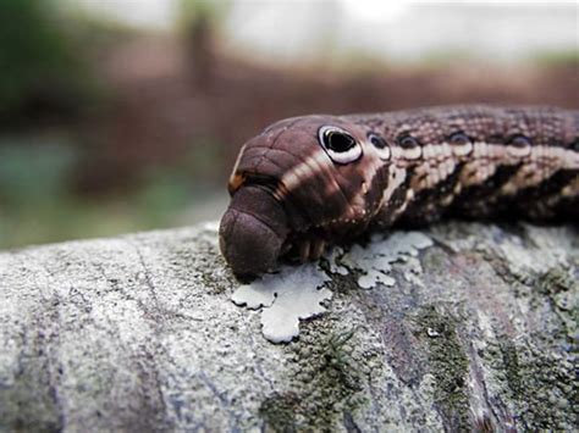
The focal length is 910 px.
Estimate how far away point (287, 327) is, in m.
0.062
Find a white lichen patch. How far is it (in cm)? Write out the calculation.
Location: (309, 283)
Edge pixels: (248, 307), (426, 237)
Size in pixels = sqrt((426 - 248)^2 + (307 - 237)^2) = 191 px
True size: about 1.4 cm
Distance from the camera = focal length * true size / size in pixels = 910 * 1.4 / 191 = 6.7 cm
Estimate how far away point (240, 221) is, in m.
0.067
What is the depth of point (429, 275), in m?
0.070
